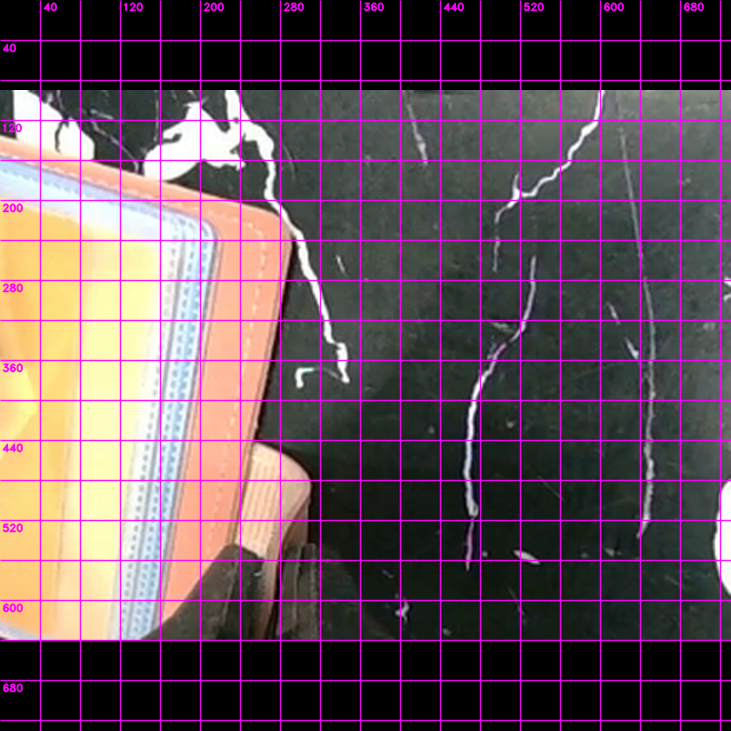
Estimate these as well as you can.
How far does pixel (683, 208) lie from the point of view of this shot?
I'd say 13.5 cm.
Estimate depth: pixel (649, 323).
13.9 cm, roughly.
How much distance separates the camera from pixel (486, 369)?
Looks like 14.9 cm.
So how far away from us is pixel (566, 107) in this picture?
It's 13.7 cm away.
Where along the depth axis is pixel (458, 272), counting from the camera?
It's about 14.7 cm away.
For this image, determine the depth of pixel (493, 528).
The depth is 15.4 cm.
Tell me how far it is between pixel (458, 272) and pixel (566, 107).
About 2.9 cm.
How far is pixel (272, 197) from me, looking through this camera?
Looks like 15.4 cm.
